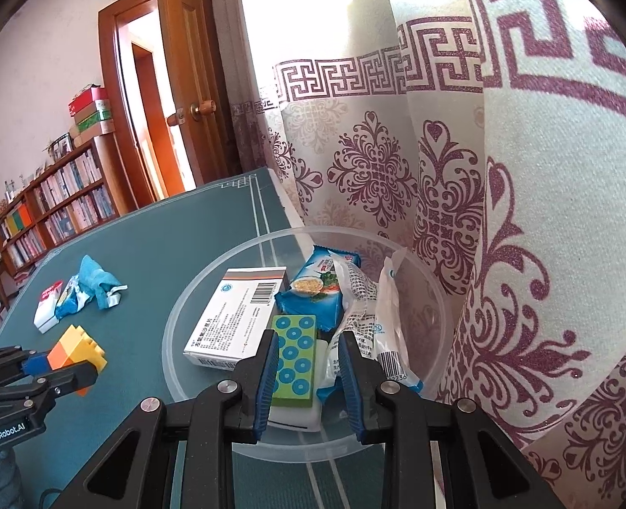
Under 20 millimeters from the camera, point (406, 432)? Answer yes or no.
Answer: No
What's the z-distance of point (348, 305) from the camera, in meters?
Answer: Along the camera's viewing axis, point (348, 305) is 0.188 meters out.
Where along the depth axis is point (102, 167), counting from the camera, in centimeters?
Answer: The estimated depth of point (102, 167) from the camera is 106.7 centimeters.
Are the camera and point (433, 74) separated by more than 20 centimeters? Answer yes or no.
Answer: No
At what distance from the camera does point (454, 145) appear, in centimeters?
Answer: From the lens, point (454, 145) is about 13.5 centimeters away.
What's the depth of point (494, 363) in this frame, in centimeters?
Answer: Point (494, 363) lies at roughly 6.4 centimeters from the camera.
